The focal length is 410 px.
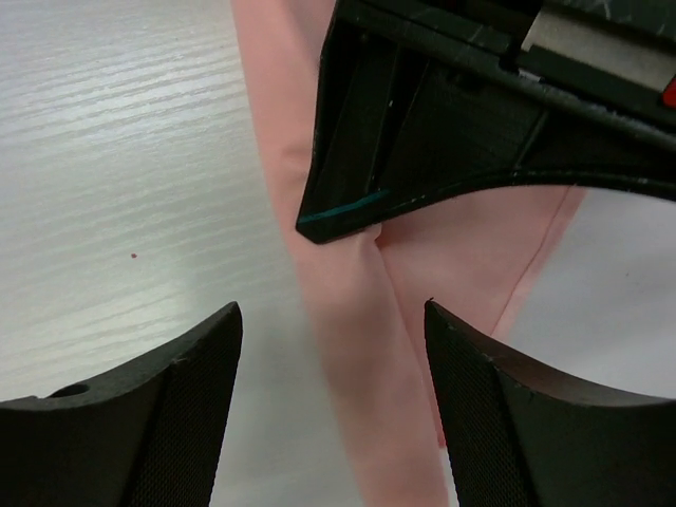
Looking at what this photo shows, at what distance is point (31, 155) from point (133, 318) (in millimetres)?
73

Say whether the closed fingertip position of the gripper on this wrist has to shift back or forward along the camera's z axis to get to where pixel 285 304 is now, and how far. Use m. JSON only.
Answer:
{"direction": "forward", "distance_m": 0.031}

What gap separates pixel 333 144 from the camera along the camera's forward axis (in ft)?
0.456

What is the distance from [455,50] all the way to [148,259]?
5.34 inches

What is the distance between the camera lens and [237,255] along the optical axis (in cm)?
17.4

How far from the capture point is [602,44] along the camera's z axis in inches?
3.21

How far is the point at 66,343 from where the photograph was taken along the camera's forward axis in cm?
16.4

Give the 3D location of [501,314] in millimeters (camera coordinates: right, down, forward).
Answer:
(80, 29, 201)

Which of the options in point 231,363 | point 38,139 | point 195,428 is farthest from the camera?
point 38,139

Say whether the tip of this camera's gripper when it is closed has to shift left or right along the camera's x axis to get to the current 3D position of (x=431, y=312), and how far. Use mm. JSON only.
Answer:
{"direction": "right", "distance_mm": 34}

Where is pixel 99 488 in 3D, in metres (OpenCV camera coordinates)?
(-0.037, 0.037, 0.064)

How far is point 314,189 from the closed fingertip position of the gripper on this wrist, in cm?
4.5

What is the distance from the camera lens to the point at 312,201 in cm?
15.2

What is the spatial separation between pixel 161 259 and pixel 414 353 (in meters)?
0.119

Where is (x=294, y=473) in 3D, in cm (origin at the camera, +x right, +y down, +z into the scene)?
(-1.9, 10.0, 18.7)

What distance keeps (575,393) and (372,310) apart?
116mm

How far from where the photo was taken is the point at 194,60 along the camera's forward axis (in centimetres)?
16.3

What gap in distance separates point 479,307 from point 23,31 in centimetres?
21.8

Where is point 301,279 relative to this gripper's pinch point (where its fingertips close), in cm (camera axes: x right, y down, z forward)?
(-1.3, -1.0, 3.1)

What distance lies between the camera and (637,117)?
8.2 cm

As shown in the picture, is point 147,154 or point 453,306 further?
point 453,306

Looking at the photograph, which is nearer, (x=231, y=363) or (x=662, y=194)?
(x=662, y=194)

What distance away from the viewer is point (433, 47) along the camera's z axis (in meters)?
0.098

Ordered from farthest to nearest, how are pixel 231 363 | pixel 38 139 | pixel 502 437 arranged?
pixel 38 139
pixel 231 363
pixel 502 437

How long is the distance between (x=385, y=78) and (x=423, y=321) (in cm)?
11.4

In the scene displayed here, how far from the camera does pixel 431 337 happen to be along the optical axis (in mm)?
137

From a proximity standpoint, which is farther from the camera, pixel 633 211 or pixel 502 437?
pixel 633 211
